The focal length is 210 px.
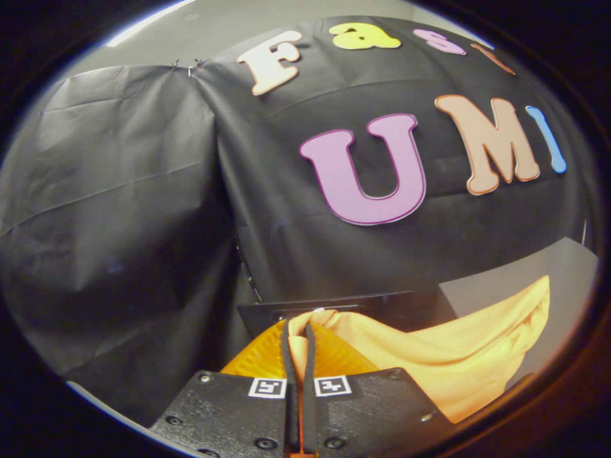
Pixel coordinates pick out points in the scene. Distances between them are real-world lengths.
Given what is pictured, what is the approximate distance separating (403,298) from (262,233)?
0.463 metres

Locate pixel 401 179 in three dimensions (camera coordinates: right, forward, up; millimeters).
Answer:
(241, 474, 144)

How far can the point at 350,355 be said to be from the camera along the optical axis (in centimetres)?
8.7

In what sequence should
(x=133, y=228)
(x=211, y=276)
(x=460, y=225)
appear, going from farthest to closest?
(x=211, y=276), (x=460, y=225), (x=133, y=228)

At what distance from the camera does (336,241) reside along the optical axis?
58.4 centimetres

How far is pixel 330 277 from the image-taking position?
608mm

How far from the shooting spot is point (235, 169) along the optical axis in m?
0.606

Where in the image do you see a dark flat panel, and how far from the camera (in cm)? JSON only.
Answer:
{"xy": [339, 304], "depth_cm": 33.7}

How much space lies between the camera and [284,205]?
0.614 metres

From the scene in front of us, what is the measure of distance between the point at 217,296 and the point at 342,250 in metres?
0.395

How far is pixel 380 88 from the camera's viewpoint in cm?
40.9

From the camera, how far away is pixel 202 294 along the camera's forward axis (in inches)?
19.69

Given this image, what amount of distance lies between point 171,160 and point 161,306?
1.440ft

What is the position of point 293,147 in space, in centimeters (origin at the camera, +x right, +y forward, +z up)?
(-3.5, 55.8, 26.8)

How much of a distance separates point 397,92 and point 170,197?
0.676 meters

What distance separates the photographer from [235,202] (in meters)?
0.628

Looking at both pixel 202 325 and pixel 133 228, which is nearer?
pixel 133 228

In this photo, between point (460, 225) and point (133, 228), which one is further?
point (460, 225)
